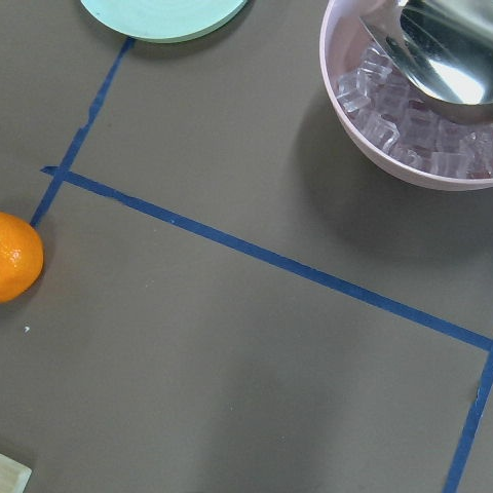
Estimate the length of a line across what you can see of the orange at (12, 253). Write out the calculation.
Actual span ≈ 6.7 cm
Endpoints: (12, 216), (12, 299)
Span in pixels = 299 − 216 = 83 px
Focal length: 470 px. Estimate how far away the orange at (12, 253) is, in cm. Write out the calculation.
Distance = focal length × actual span ÷ span in pixels = 470 × 6.7 ÷ 83 = 37.9 cm
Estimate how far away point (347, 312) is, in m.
0.386
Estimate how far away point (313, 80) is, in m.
0.427
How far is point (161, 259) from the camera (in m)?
0.400
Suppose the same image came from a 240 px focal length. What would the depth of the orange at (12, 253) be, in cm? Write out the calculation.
Distance = focal length × actual span ÷ span in pixels = 240 × 6.7 ÷ 83 = 19.4 cm
